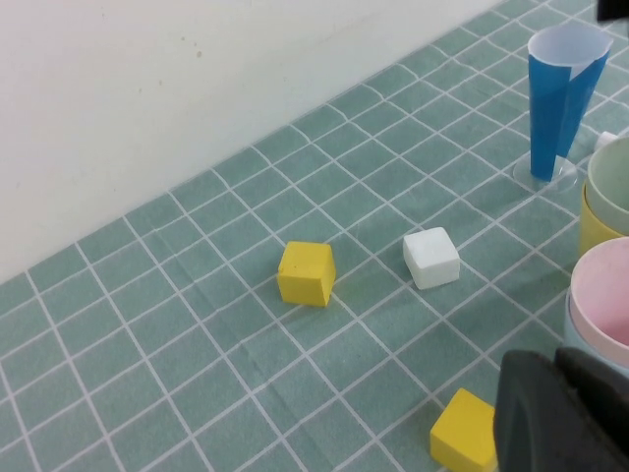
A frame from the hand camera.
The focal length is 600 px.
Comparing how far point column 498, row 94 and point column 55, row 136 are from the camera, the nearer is point column 55, row 136.
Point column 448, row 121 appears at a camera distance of 0.619 m.
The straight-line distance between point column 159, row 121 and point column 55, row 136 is 0.094 m.
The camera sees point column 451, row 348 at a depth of 0.430 m.
